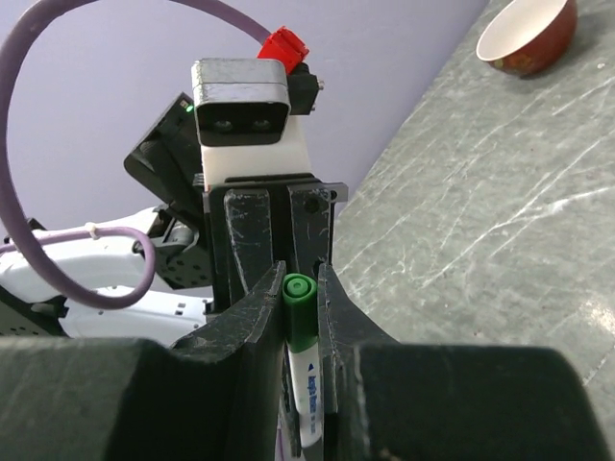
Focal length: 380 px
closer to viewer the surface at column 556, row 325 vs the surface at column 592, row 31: surface at column 556, row 325
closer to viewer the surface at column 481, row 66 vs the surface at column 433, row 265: surface at column 433, row 265
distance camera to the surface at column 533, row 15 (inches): 19.0
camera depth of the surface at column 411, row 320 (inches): 17.2
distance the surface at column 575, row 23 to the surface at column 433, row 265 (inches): 12.9
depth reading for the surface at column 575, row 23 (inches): 17.2
